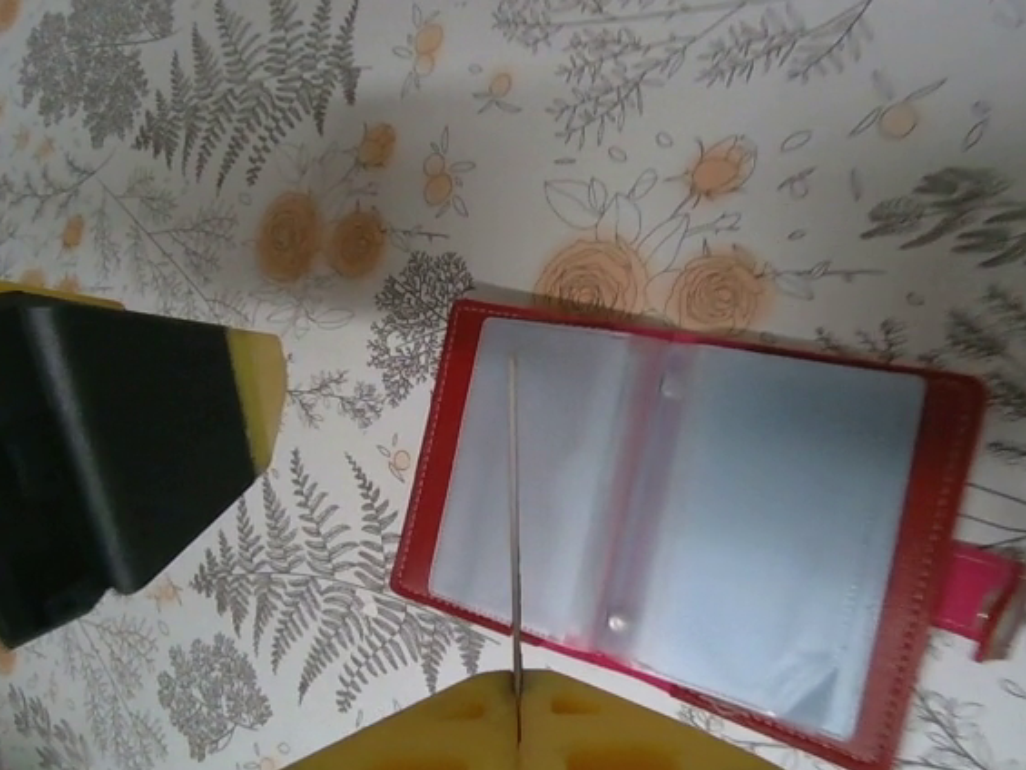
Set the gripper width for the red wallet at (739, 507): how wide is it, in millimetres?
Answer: Close to 103 mm.
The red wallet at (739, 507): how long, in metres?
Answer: My estimate is 0.157 m.
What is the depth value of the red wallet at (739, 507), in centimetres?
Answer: Maybe 20.2 cm.
